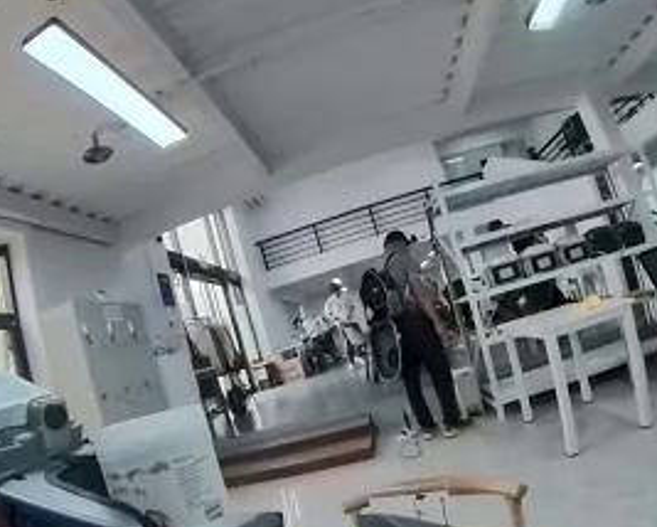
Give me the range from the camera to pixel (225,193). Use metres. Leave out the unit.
3.817
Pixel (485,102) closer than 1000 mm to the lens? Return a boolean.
False
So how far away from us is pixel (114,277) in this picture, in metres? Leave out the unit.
3.812
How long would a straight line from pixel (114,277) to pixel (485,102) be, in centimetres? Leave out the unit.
432.0
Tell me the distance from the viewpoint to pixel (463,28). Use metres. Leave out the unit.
2.640
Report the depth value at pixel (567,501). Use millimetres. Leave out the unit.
1324
